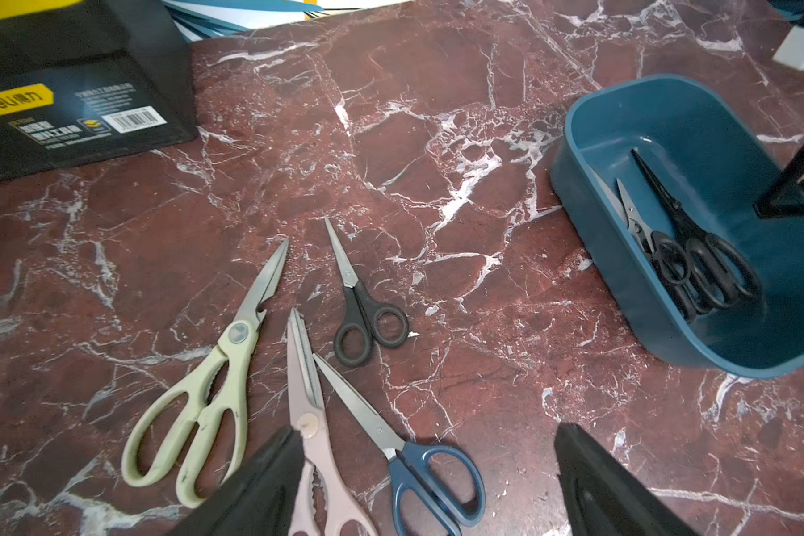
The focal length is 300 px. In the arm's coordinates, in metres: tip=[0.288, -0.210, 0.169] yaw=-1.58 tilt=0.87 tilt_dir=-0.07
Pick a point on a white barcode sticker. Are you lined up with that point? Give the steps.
White barcode sticker: at (141, 118)
Going straight down, the gripper lands at: (414, 414)
Gap right in the picture ≈ -0.260 m
Gap up in the picture ≈ 0.237 m
Picture right, in the arm's axes = (cos(yaw), sin(yaw)) = (cos(-1.58), sin(-1.58)) = (-0.009, -1.000)
Picture up, in the arm's axes = (-sin(yaw), cos(yaw)) = (1.000, -0.009)
Move = gap right · picture right + gap up · picture up = -0.260 · (-0.009, -1.000) + 0.237 · (1.000, -0.009) = (0.239, 0.258) m
Target = tip + move = (0.288, -0.210) + (0.239, 0.258) = (0.527, 0.048) m
Distance to move = √(0.239² + 0.258²) = 0.352 m
Lined up (within 0.02 m)? 0.352 ≥ 0.02, so no
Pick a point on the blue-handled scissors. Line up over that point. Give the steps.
Blue-handled scissors: at (409, 456)
Going straight down, the gripper lands at: (414, 414)
Gap right in the picture ≈ -0.004 m
Gap up in the picture ≈ -0.026 m
Picture right, in the arm's axes = (cos(yaw), sin(yaw)) = (cos(-1.58), sin(-1.58)) = (-0.009, -1.000)
Picture up, in the arm's axes = (-sin(yaw), cos(yaw)) = (1.000, -0.009)
Move = gap right · picture right + gap up · picture up = -0.004 · (-0.009, -1.000) + (-0.026) · (1.000, -0.009) = (-0.026, 0.004) m
Target = tip + move = (0.288, -0.210) + (-0.026, 0.004) = (0.262, -0.206) m
Distance to move = √((-0.026)² + 0.004²) = 0.026 m
Already lined up (within 0.02 m)? 0.026 ≥ 0.02, so no
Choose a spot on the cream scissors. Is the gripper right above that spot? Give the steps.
Cream scissors: at (236, 343)
Going straight down, the gripper lands at: (414, 414)
Gap right in the picture ≈ -0.145 m
Gap up in the picture ≈ 0.050 m
Picture right, in the arm's axes = (cos(yaw), sin(yaw)) = (cos(-1.58), sin(-1.58)) = (-0.009, -1.000)
Picture up, in the arm's axes = (-sin(yaw), cos(yaw)) = (1.000, -0.009)
Move = gap right · picture right + gap up · picture up = -0.145 · (-0.009, -1.000) + 0.050 · (1.000, -0.009) = (0.051, 0.145) m
Target = tip + move = (0.288, -0.210) + (0.051, 0.145) = (0.339, -0.065) m
Distance to move = √(0.051² + 0.145²) = 0.154 m
Lined up (within 0.02 m)? 0.154 ≥ 0.02, so no
